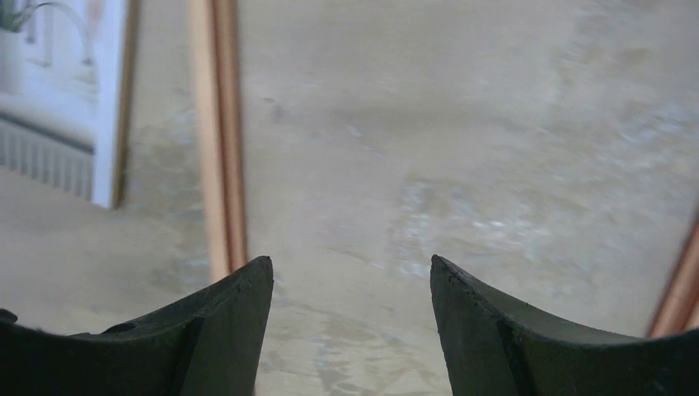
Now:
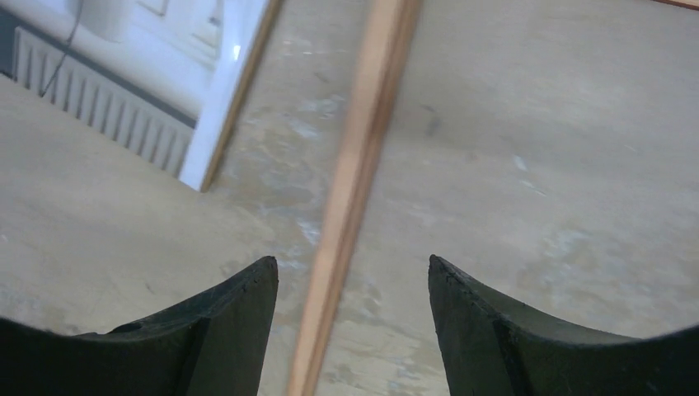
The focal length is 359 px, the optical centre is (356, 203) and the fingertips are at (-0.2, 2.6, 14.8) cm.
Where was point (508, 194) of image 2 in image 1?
[354, 160]
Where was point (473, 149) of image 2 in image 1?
[314, 127]
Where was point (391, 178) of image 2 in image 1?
[257, 166]
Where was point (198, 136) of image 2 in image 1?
[98, 161]
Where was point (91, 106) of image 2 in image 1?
[10, 152]
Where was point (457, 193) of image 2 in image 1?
[313, 168]
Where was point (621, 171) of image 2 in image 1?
[435, 121]
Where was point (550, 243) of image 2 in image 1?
[403, 198]
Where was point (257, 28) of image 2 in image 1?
[120, 60]
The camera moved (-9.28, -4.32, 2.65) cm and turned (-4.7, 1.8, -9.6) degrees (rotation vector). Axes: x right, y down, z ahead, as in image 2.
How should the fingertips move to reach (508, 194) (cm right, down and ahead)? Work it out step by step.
Same point in image 1: (354, 160)
Lens distortion: small
Without the rotation = (354, 160) rotated by (4.7, -1.8, 9.6) degrees = (352, 129)
Shift in x = 352 − 508 = -156 px
Pixels from centre = 352 − 356 = -4 px
Depth = (focal length × move right − pixels from centre × move ahead) ÷ shift = (359 × (-9.28) − (-4) × 2.65) ÷ (-156) = (-3331.52 − (-10.6)) ÷ (-156) = -3320.92 ÷ (-156) = 21.3 cm
Right of the camera = (x − centre x) × depth ÷ focal length = (508 − 356) × 21.3 ÷ 359 = 9.0 cm
Down from the camera = (y − centre y) × depth ÷ focal length = (194 − 203) × 21.3 ÷ 359 = -0.5 cm
Offset = (right, down, depth) − fingertips = (9.0, -0.5, 21.3) − (-0.2, 2.6, 14.8) = (9.2, -3.1, 6.5) cm
Would the fingertips close on that exact spot? no
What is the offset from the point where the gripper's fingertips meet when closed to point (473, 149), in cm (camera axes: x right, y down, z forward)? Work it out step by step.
Same point in image 1: (314, 127)
Lens distortion: small
Without the rotation = (314, 127) rotated by (4.7, -1.8, 9.6) degrees = (318, 88)
Shift in x = 318 − 473 = -155 px
Pixels from centre = 318 − 356 = -38 px
Depth = (focal length × move right − pixels from centre × move ahead) ÷ shift = (359 × (-9.28) − (-38) × 2.65) ÷ (-155) = (-3331.52 − (-100.7)) ÷ (-155) = -3230.82 ÷ (-155) = 20.8 cm
Right of the camera = (x − centre x) × depth ÷ focal length = (473 − 356) × 20.8 ÷ 359 = 6.8 cm
Down from the camera = (y − centre y) × depth ÷ focal length = (149 − 203) × 20.8 ÷ 359 = -3.1 cm
Offset = (right, down, depth) − fingertips = (6.8, -3.1, 20.8) − (-0.2, 2.6, 14.8) = (7.0, -5.7, 6.0) cm
Would the fingertips close on that exact spot? no
